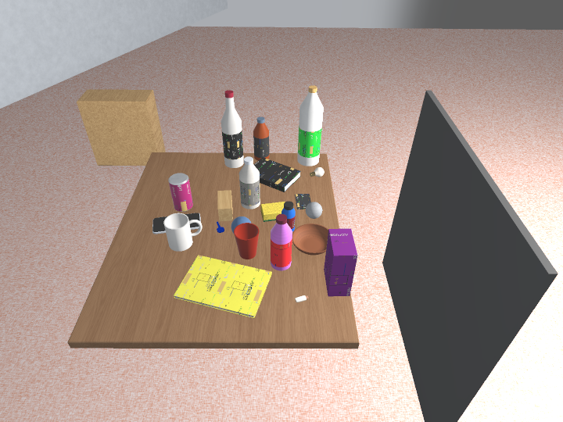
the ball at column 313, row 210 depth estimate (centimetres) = 134
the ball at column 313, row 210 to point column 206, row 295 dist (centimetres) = 45
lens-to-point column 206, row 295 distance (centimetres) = 111
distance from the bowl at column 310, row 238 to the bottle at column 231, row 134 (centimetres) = 51
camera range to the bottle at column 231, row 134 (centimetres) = 150
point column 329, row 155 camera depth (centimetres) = 293
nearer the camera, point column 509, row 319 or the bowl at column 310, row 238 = point column 509, row 319
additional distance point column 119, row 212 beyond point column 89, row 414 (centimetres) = 89
